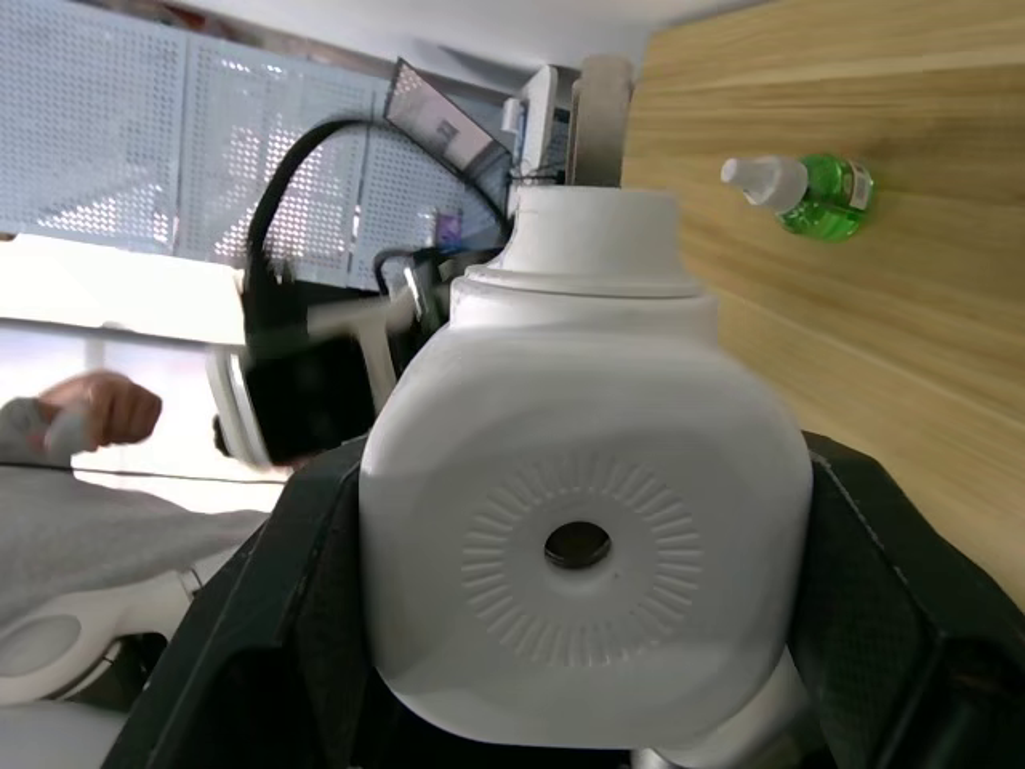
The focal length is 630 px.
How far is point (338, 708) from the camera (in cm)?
6.9
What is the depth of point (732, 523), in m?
0.07
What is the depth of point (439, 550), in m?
0.07
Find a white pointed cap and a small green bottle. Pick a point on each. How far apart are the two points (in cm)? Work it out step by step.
White pointed cap: at (774, 183), depth: about 32.0 cm
Small green bottle: at (817, 193), depth: about 32.3 cm
Offset across the image: about 2.4 cm
Depth offset = 32.3 - 32.0 = 0.3 cm
Distance = sqrt(offset across the image^2 + depth offset^2) = sqrt(2.4^2 + 0.3^2) = 2.4 cm
